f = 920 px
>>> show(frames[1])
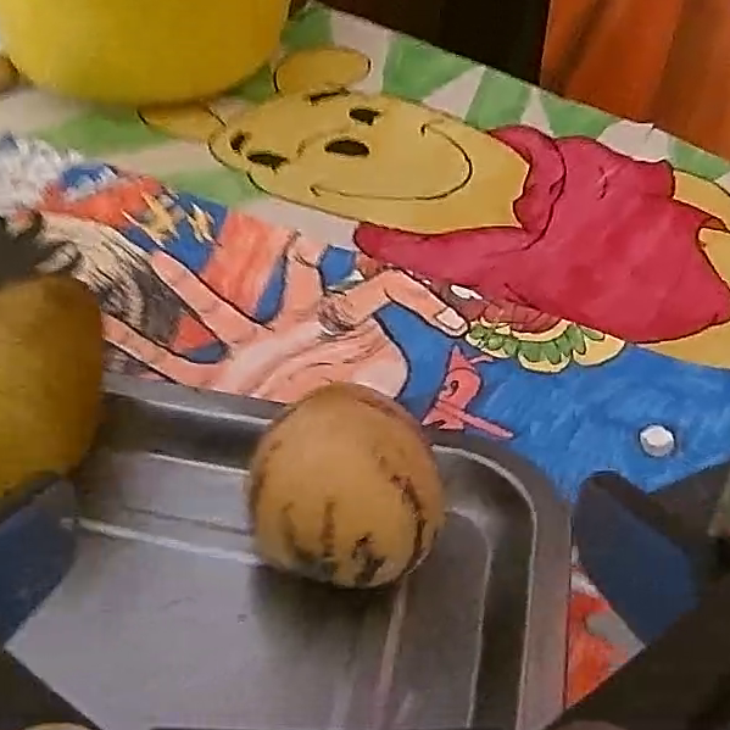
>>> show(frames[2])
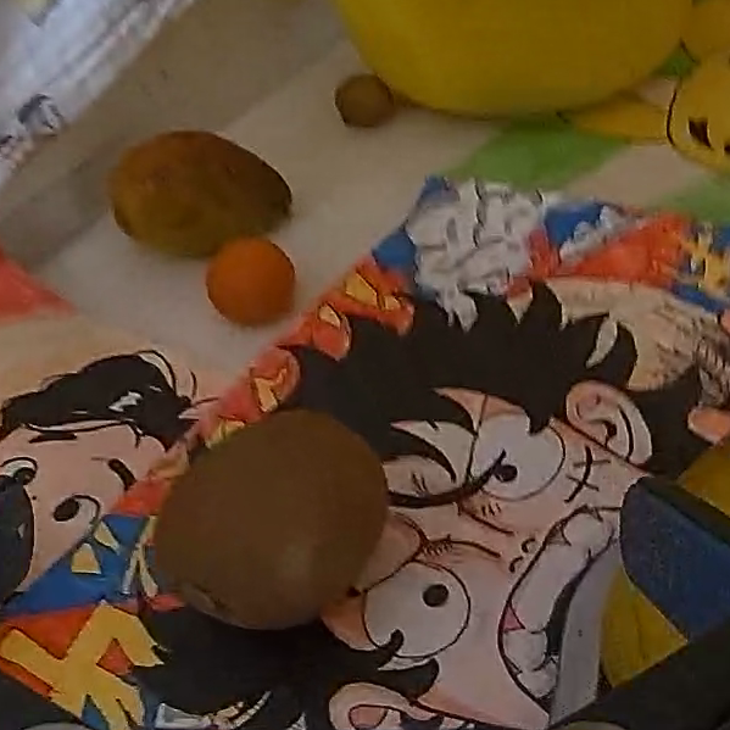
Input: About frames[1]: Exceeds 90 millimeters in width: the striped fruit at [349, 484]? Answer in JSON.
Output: {"answer": false}
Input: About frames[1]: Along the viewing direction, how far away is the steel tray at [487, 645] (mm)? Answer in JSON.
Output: {"answer_mm": 216}
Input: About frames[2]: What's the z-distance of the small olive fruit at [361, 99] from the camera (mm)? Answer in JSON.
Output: {"answer_mm": 434}
